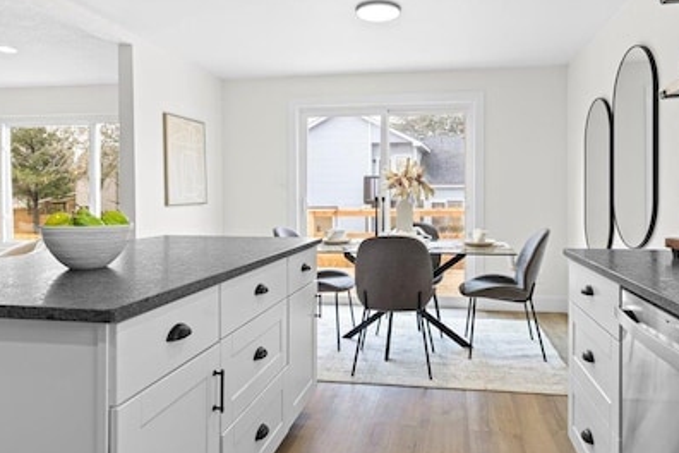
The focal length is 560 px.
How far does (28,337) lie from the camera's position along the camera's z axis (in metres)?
1.28

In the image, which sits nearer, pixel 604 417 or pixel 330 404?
pixel 604 417

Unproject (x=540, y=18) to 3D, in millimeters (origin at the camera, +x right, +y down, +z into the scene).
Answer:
(1384, -1430, 3680)

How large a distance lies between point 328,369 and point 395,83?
9.87 ft

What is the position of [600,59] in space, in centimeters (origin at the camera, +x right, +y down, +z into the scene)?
(189, -121, 387)

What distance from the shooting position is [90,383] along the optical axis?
1.26 metres

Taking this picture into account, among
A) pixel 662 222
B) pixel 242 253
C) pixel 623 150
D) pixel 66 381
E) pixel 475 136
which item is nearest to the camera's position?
pixel 66 381

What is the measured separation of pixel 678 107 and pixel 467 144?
2.94 metres

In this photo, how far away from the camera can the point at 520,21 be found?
377cm

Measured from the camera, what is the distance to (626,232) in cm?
318

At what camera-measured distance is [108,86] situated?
648 centimetres

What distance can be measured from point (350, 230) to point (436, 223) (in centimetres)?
89

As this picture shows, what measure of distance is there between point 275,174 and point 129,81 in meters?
1.85

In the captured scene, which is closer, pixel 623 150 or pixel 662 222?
pixel 662 222

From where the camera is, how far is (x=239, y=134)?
583 centimetres

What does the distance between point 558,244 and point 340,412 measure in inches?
124

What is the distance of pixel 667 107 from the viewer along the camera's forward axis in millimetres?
2602

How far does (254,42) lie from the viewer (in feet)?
14.4

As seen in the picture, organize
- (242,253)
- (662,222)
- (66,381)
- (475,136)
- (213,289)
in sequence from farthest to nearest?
(475,136), (662,222), (242,253), (213,289), (66,381)

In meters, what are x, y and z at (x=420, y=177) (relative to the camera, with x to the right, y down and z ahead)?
(0.60, -0.36, 4.07)

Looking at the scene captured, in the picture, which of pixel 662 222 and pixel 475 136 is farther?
pixel 475 136

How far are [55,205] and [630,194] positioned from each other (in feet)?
20.2

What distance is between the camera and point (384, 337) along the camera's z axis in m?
4.34
